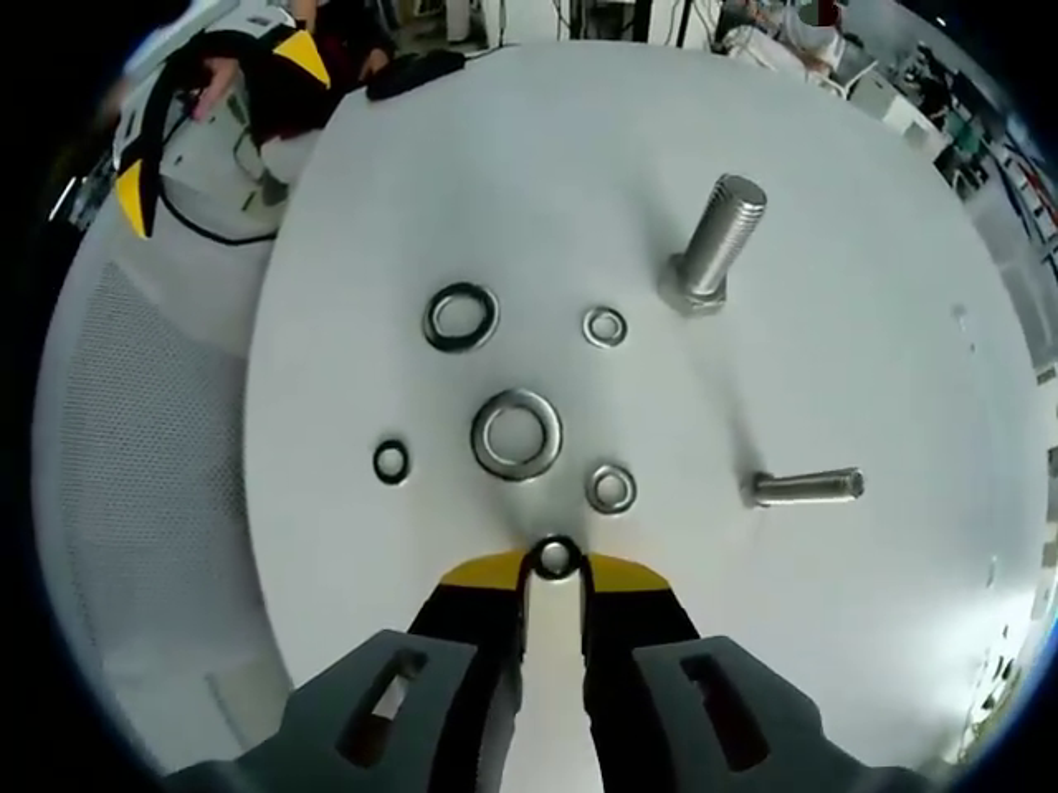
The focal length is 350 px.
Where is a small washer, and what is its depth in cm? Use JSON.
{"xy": [597, 314], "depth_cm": 14.8}
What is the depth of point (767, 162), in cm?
18.1
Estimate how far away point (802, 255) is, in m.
0.155
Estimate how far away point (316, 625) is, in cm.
11.5
